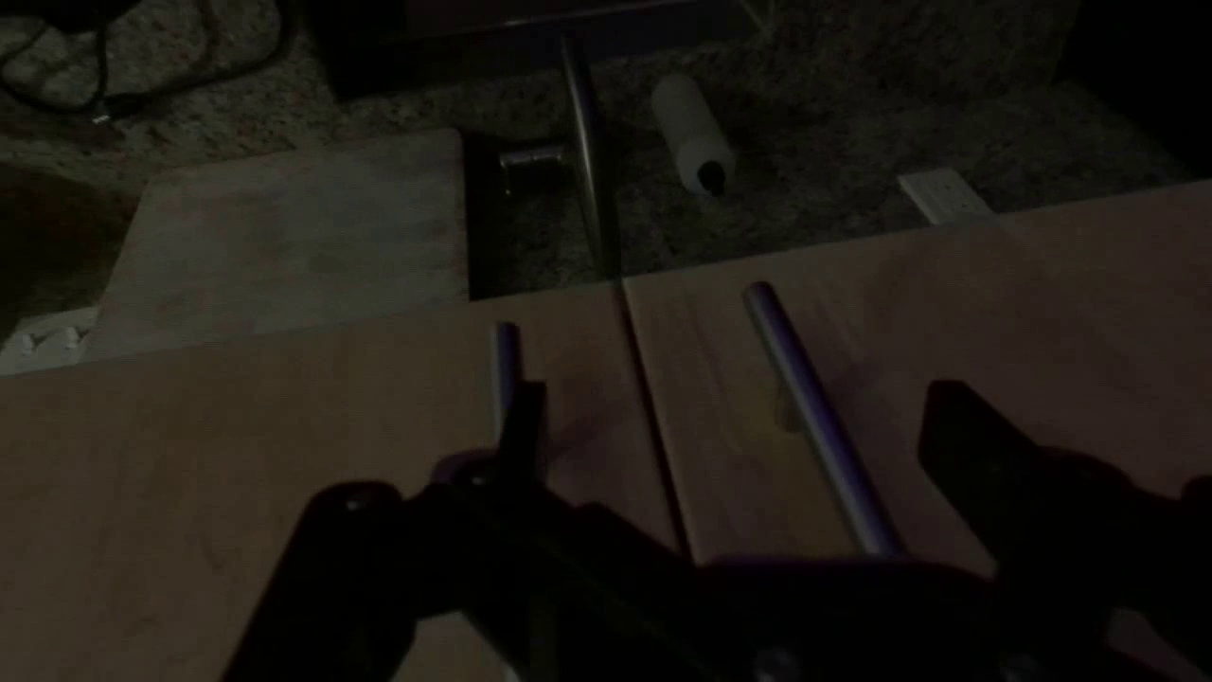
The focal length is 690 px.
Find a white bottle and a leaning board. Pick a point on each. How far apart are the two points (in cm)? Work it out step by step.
White bottle: pixel (691, 134), depth: about 75.6 cm
Leaning board: pixel (294, 238), depth: about 74.4 cm
Difference across the image: about 44.1 cm
Depth difference = 75.6 - 74.4 = 1.2 cm
Distance = sqrt(difference across the image^2 + depth difference^2) = sqrt(44.1^2 + 1.2^2) = 44.1 cm
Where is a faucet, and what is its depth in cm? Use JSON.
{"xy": [586, 142], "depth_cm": 53.7}
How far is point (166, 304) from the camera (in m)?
0.697
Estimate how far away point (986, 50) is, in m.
0.877
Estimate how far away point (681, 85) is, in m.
0.828
